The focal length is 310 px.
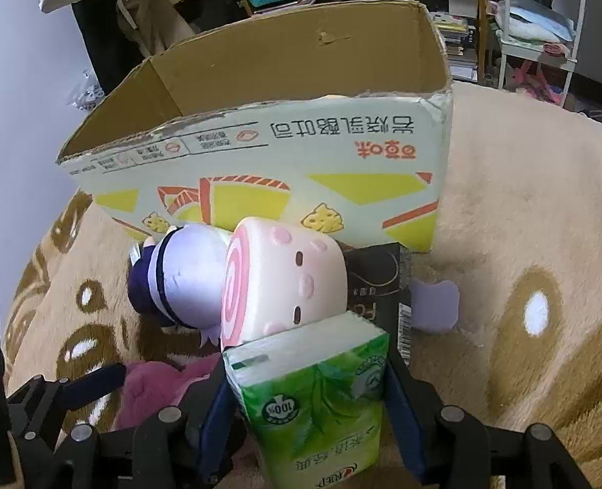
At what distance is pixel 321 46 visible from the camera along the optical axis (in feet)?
0.696

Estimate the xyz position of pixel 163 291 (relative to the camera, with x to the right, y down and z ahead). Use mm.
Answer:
(-83, 27, 175)

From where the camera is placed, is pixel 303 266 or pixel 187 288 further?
pixel 187 288

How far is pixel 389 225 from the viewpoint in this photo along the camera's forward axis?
0.551 ft

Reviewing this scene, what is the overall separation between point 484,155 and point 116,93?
306 mm

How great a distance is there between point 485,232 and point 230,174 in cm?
16.0

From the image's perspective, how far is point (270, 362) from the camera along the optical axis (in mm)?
91

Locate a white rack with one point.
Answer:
(541, 11)

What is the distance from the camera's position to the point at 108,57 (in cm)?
71.1

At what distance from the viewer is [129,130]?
0.234 m

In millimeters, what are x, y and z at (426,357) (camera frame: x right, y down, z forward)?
(70, 62, 157)

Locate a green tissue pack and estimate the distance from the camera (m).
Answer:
[317, 394], 0.088 m

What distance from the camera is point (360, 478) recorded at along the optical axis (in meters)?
0.134

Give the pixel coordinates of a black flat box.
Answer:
[375,282]

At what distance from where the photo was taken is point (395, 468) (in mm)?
131

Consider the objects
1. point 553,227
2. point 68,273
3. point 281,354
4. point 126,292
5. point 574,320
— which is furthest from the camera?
point 68,273

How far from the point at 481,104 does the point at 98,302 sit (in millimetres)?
407

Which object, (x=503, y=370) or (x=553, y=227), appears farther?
(x=553, y=227)

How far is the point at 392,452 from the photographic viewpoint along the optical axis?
13.6cm

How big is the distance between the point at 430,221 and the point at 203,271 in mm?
128
